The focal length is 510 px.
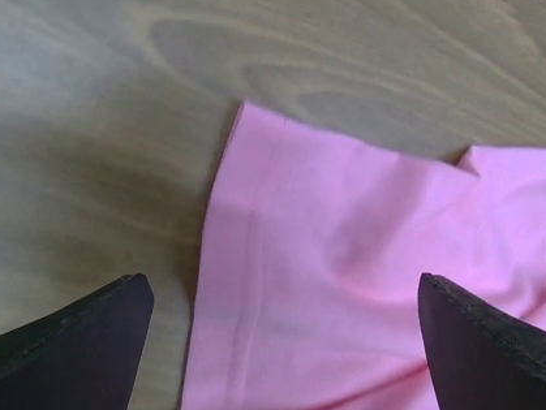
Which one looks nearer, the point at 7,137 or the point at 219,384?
the point at 7,137

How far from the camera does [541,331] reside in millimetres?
94

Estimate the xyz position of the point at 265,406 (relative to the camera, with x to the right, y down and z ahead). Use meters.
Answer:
(-0.003, 0.082, 0.204)

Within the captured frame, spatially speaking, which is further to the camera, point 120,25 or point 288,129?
point 288,129

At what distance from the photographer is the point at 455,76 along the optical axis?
209 mm

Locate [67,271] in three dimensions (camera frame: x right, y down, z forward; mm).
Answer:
(-70, 23, 175)

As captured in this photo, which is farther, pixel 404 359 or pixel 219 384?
pixel 404 359

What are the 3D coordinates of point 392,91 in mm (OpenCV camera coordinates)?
(48, -45, 202)

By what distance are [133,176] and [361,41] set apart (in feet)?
0.322

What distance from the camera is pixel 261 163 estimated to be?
19.0 centimetres

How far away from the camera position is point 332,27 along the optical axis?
191 millimetres

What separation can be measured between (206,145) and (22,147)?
0.058 m

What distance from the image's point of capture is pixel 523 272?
235 mm

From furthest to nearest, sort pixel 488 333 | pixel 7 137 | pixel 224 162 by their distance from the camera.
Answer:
pixel 224 162 > pixel 7 137 > pixel 488 333

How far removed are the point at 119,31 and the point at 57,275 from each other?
3.27 inches

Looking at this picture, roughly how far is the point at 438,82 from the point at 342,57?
0.044 m

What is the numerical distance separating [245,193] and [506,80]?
0.124 m

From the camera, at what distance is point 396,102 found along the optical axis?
203 millimetres

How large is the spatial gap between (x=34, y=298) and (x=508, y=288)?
20.0 cm

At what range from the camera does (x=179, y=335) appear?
190mm

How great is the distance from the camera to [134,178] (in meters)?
0.178

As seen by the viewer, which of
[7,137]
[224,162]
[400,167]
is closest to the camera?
[7,137]

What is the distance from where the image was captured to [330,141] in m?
0.196
